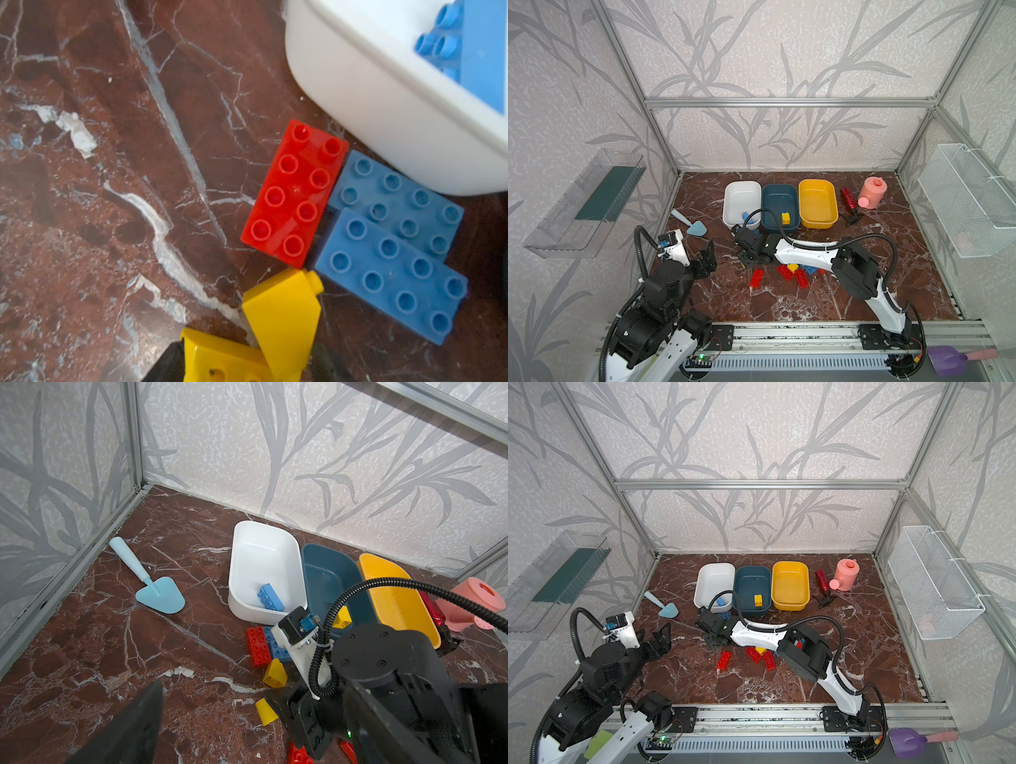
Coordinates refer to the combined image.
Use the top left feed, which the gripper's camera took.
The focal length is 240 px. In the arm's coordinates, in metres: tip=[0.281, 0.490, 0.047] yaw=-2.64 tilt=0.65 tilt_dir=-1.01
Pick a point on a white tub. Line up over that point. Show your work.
White tub: pixel (393, 111)
Spot straight below the gripper: (244, 330)
Offset right in the image ~ 0.063 m
Offset up in the image ~ 0.091 m
Image right, in the arm's axes = (cos(yaw), sin(yaw)) = (cos(-2.64), sin(-2.64)) = (-0.877, -0.481)
Image up, in the arm's axes = (-sin(yaw), cos(yaw)) = (0.481, -0.877)
Move = offset right * image right + offset up * image up = 0.063 * (-0.877, -0.481) + 0.091 * (0.481, -0.877) = (-0.011, -0.110) m
New position = tip + move = (0.281, 0.490) + (-0.011, -0.110) = (0.270, 0.380) m
Distance to move = sqrt((-0.011)**2 + (-0.110)**2) = 0.111 m
Lined up to begin with (within 0.02 m)? 0.111 >= 0.02, so no
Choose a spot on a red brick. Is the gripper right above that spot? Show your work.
Red brick: pixel (295, 193)
Spot straight below the gripper: (244, 330)
Offset right in the image ~ 0.025 m
Offset up in the image ~ 0.064 m
Image right, in the arm's axes = (cos(yaw), sin(yaw)) = (cos(-2.64), sin(-2.64)) = (-0.877, -0.481)
Image up, in the arm's axes = (-sin(yaw), cos(yaw)) = (0.481, -0.877)
Move = offset right * image right + offset up * image up = 0.025 * (-0.877, -0.481) + 0.064 * (0.481, -0.877) = (0.009, -0.068) m
New position = tip + move = (0.281, 0.490) + (0.009, -0.068) = (0.290, 0.422) m
Distance to move = sqrt(0.009**2 + (-0.068)**2) = 0.069 m
Lined up (within 0.02 m)? 0.069 >= 0.02, so no
